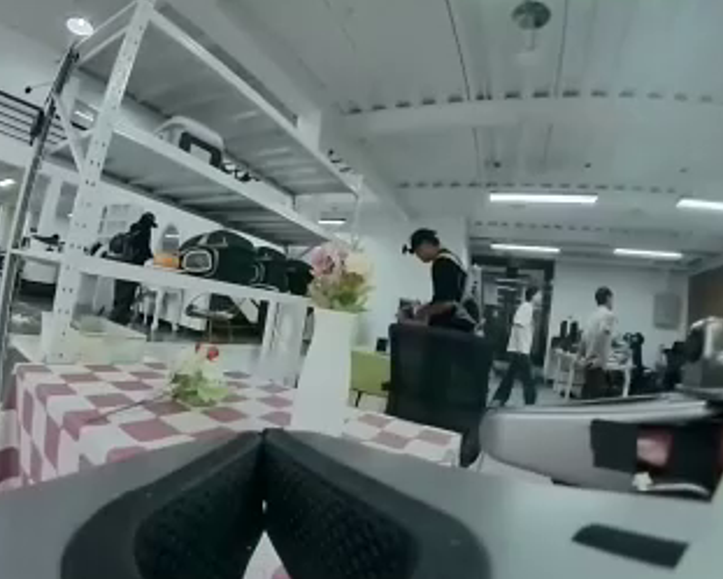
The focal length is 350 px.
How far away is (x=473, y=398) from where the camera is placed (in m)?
1.608

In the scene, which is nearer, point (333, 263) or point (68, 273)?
point (333, 263)

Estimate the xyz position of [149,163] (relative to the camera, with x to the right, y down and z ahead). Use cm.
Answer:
(-75.4, -46.5, 106.9)

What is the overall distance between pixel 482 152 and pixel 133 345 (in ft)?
13.097

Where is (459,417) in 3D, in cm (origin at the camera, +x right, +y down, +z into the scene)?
(46.5, 58.6, 163.5)

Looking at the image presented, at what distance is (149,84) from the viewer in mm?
1176

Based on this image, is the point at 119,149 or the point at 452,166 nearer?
the point at 119,149

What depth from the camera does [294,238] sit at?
2421mm

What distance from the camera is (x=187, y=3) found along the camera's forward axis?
4.826ft

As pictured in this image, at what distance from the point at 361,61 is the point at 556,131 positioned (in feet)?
6.704

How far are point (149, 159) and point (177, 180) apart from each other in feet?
0.859

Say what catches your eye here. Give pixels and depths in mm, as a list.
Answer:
- vase [324,373]: 588 mm

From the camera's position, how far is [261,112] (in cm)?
145.4

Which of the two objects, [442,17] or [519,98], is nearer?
[442,17]

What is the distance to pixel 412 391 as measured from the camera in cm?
172.6

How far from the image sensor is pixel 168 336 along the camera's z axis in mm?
4033

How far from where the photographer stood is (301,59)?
244.6 cm

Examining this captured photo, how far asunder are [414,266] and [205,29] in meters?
4.763
